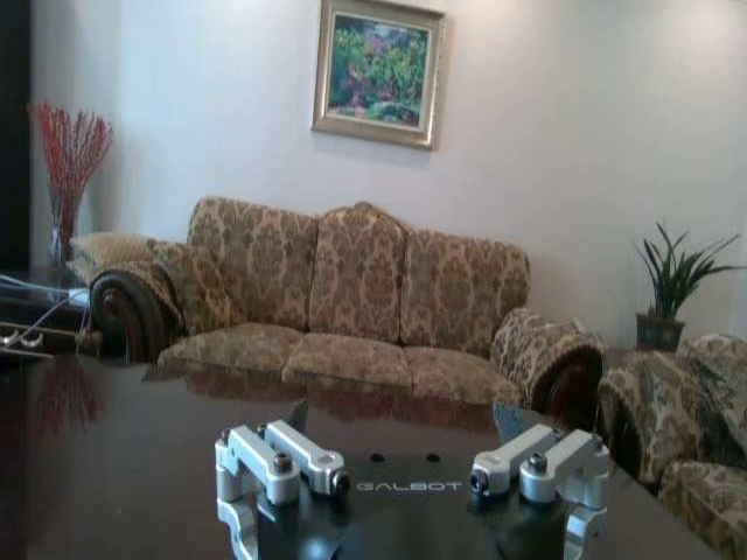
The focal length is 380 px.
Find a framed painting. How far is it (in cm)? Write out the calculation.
Location: (379, 72)
Endpoints: (317, 68), (438, 77)
Size in the image = sqrt((438 - 317)^2 + (77 - 68)^2) = 121 px
Real size: about 79.1 cm
Depth = focal length * real size / size in the image = 380 * 79.1 / 121 = 248.4 cm
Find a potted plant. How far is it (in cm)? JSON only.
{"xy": [667, 287], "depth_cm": 236.8}
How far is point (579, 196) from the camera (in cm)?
257.7
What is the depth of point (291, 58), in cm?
248.5
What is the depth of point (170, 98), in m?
2.483
